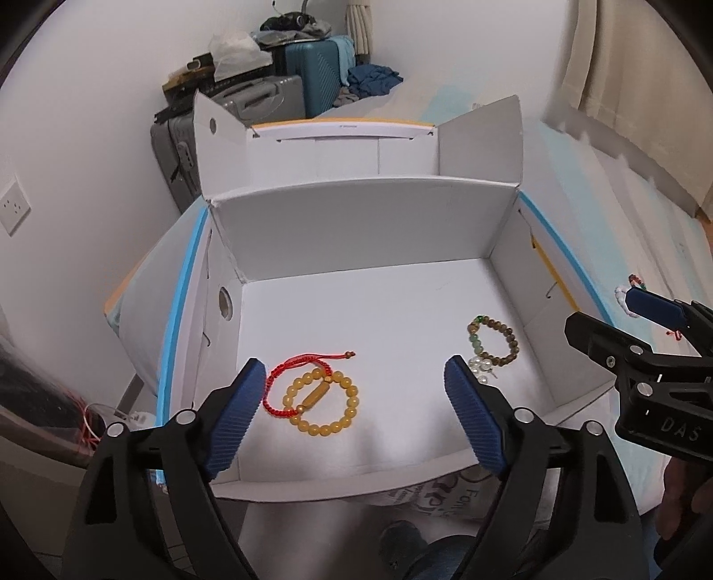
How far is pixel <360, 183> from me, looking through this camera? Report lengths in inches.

Around 9.3 in

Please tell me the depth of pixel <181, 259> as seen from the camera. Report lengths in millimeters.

Around 360 mm

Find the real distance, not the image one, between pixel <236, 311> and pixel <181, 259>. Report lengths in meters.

Around 0.179 m

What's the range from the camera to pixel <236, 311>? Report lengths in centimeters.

Around 27.5 cm

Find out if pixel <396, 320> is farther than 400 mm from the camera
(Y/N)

N

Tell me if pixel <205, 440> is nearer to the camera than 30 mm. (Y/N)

N

